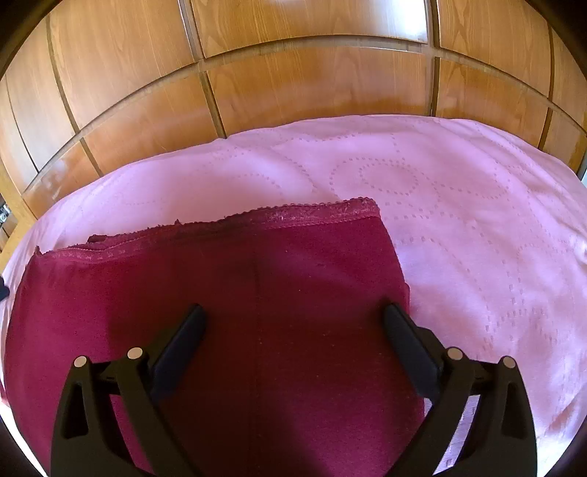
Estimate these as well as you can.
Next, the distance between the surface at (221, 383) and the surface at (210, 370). 0.009 metres.
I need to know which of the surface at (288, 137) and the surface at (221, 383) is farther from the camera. The surface at (288, 137).
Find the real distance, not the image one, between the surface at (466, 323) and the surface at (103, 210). 0.442 metres.
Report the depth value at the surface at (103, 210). 0.262 metres.
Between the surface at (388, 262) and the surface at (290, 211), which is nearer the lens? The surface at (388, 262).
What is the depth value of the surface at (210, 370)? 0.097 metres.
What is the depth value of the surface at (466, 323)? 0.097 metres.
